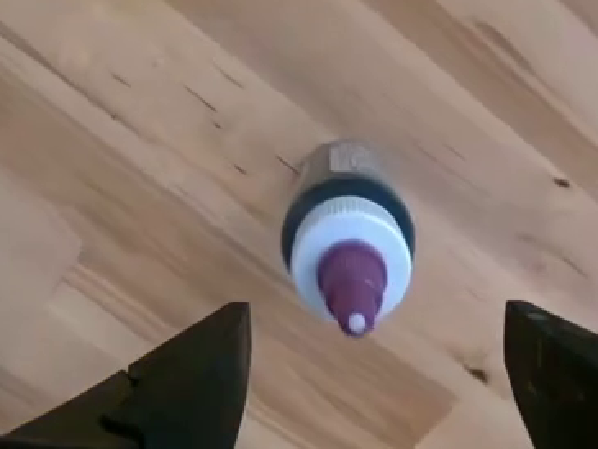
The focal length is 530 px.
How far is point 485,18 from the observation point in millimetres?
192

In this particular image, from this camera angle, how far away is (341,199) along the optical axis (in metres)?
0.124

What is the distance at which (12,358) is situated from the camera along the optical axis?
0.832ft

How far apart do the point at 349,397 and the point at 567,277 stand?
0.362ft

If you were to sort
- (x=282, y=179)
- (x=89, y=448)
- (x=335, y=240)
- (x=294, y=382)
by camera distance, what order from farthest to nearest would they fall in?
(x=294, y=382) → (x=282, y=179) → (x=335, y=240) → (x=89, y=448)

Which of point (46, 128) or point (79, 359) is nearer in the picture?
point (46, 128)

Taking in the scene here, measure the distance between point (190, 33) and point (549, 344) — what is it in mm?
169

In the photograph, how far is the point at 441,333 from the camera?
23.1cm

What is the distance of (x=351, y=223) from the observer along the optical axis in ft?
0.379

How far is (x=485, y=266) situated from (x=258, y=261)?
97 mm

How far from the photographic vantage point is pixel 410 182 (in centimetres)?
21.3

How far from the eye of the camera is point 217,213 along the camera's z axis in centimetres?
22.6

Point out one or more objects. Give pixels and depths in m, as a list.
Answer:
- purple-tipped food coloring bottle (349, 249): 0.113 m

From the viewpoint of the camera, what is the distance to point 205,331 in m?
0.088

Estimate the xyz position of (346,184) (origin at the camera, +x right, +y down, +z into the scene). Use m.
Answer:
(0.012, -0.010, 0.131)

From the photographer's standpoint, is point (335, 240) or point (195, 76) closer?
point (335, 240)

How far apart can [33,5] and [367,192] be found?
16.3cm

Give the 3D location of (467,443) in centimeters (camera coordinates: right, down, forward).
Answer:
(8.0, 10.4, 24.5)
